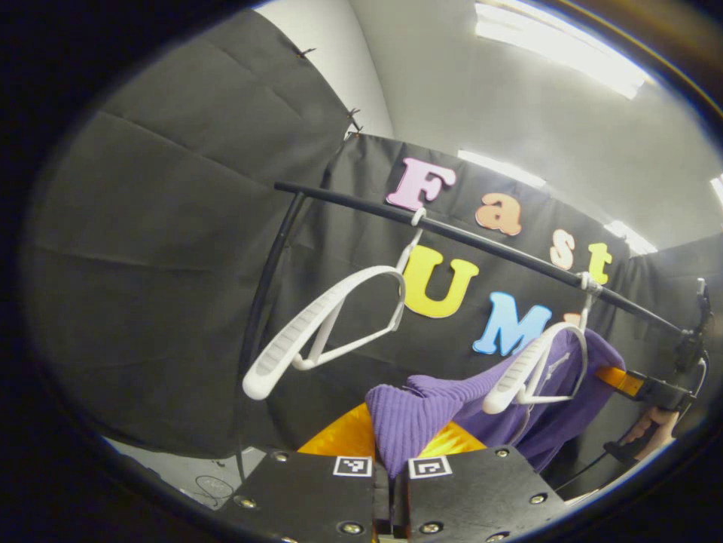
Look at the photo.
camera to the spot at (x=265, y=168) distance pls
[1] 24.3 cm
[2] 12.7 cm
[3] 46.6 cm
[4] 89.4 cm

4

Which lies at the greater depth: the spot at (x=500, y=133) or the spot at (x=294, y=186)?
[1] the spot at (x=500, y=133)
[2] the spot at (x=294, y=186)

1

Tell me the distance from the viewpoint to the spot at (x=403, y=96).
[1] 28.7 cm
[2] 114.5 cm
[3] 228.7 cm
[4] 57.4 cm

3

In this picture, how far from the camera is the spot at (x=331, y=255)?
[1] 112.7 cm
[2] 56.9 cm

1

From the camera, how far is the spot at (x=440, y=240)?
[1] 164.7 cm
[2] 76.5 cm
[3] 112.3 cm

3

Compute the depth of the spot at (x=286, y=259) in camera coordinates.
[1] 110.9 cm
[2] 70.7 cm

1

